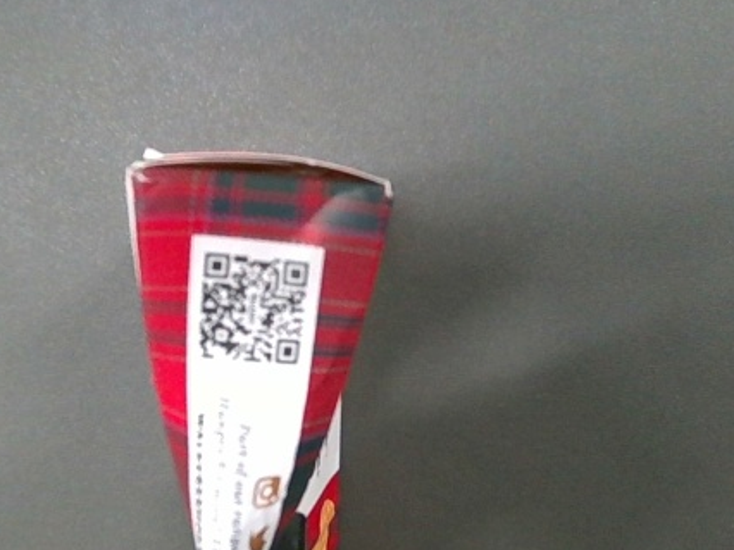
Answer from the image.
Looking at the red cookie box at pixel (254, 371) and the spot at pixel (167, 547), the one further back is the spot at pixel (167, 547).
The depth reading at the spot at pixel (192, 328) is 10.1 cm.
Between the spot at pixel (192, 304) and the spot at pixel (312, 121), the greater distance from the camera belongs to the spot at pixel (312, 121).
